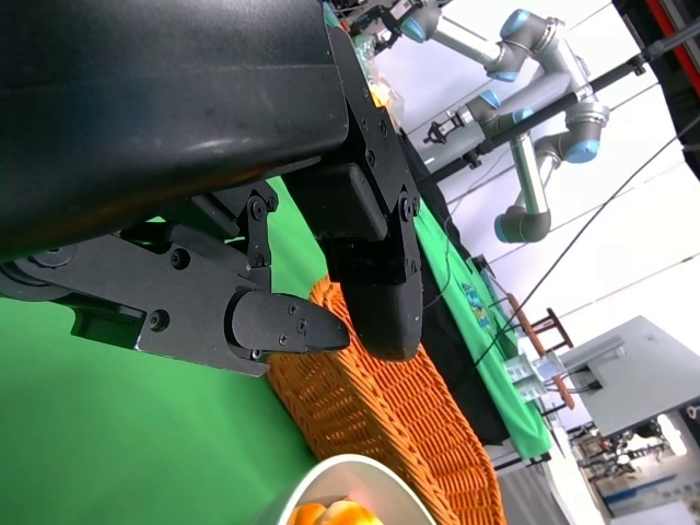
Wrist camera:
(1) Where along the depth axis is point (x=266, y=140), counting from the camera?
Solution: 0.07 m
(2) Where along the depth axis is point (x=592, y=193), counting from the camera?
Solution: 1.85 m
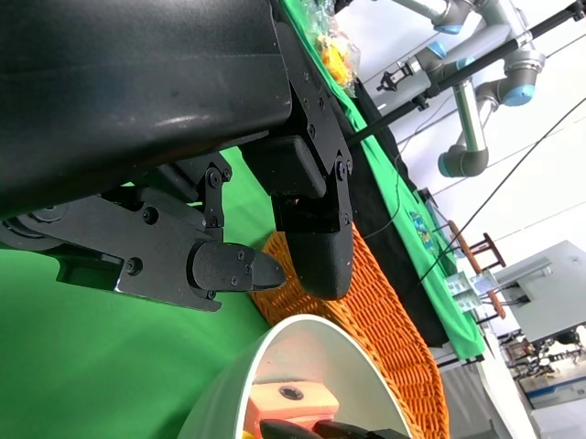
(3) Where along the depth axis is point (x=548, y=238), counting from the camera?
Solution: 1.81 m
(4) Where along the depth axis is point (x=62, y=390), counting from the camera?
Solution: 0.19 m
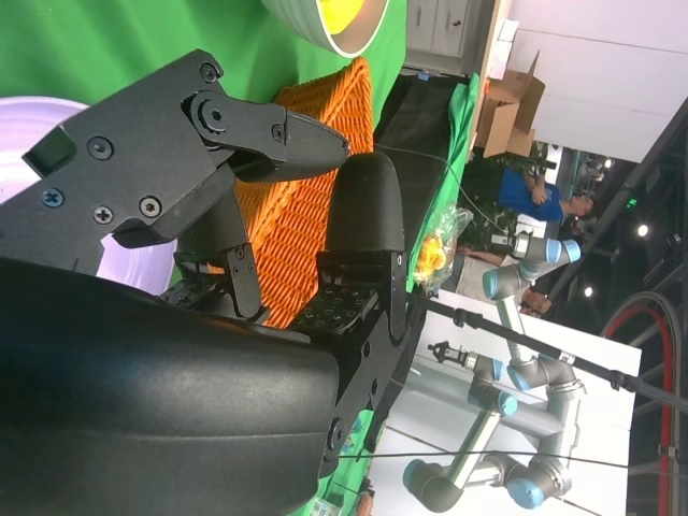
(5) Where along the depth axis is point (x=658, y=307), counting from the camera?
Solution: 4.51 m
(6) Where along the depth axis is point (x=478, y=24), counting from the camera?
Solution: 2.10 m
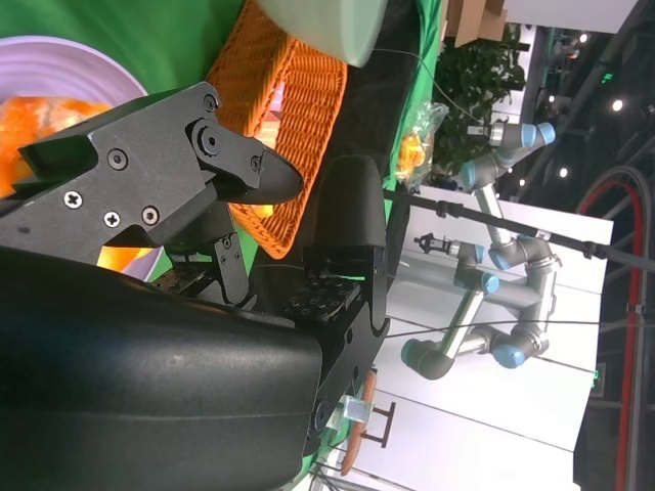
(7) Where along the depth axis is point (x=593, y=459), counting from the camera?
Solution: 3.79 m
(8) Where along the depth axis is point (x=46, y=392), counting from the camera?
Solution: 0.06 m
